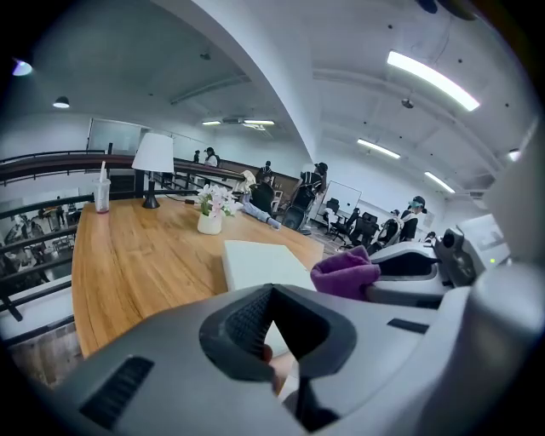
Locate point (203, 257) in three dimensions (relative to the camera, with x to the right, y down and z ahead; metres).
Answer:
(-0.218, 0.119, 0.371)

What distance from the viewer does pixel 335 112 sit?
2.672 metres

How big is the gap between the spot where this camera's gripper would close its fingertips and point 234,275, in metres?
0.210

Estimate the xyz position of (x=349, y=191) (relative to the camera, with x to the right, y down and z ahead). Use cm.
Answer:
(260.8, -97.7, 388.1)

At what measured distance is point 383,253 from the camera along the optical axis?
0.437ft

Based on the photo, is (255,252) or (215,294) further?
(255,252)

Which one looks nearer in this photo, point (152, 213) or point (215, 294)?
point (215, 294)

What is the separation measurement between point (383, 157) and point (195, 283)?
5.469m

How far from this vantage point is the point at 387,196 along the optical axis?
342.7 cm

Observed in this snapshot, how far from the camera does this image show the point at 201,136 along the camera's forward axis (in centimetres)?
497.0

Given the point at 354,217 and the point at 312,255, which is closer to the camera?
the point at 312,255

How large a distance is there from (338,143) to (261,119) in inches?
111.27

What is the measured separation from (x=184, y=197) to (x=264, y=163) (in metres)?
4.516

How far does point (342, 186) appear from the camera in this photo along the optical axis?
3.941 m

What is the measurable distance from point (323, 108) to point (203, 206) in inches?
159.49

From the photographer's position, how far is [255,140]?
482.4 cm

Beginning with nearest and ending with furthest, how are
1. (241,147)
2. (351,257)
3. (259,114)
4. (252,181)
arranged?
(351,257) → (252,181) → (259,114) → (241,147)

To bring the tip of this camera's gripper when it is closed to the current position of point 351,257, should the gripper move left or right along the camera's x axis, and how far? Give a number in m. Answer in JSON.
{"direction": "right", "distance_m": 0.079}

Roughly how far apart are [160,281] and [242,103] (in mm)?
5032

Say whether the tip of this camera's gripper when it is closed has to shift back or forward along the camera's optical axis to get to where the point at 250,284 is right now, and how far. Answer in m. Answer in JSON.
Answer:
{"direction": "forward", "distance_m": 0.160}

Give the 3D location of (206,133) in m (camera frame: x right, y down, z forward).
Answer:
(-3.182, -4.242, 5.158)

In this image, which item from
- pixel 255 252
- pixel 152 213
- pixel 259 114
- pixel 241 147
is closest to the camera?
pixel 255 252

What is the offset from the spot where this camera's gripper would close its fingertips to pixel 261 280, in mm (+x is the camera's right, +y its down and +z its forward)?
(-34, 93, 182)

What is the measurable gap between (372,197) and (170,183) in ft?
20.051

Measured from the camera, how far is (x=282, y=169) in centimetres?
461.4

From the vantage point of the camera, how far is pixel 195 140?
15.750 feet

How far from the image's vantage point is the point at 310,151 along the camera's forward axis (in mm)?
3435
